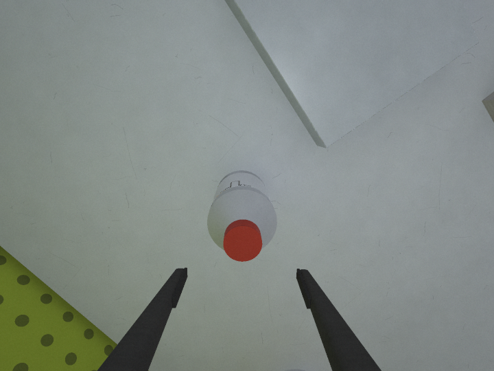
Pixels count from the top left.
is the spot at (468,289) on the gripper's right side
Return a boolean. True
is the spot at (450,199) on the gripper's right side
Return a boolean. True
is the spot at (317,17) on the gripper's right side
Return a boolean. True
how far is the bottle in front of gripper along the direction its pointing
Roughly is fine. About 44 mm.
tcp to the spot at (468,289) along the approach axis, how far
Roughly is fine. About 167 mm.
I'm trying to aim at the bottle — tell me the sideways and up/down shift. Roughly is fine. Left: 0 mm, up: 24 mm.
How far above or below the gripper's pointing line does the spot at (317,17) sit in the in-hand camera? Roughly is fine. Up: 198 mm.
